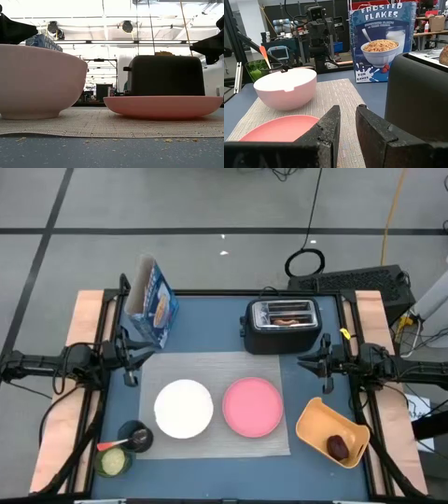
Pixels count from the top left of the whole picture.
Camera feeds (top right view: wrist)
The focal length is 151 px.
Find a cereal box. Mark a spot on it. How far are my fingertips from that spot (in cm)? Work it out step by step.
Where the fingertips would meet: at (346, 111), depth ~ 10.9 cm
Cereal box: at (382, 42), depth ~ 47.4 cm
Forward = object depth - fingertip depth = 47.4 - 10.9 = 36.5 cm
Right of the fingertips ~ 15.0 cm
Down from the fingertips ~ -15.3 cm
Straight-line distance = sqrt(forward**2 + right**2 + down**2) = sqrt(36.5**2 + 15.0**2 + (-15.3)**2) = 42.3 cm
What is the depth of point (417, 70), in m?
0.167
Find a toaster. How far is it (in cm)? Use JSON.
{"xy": [434, 93], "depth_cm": 13.5}
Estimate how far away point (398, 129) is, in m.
0.068
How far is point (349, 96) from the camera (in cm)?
49.0
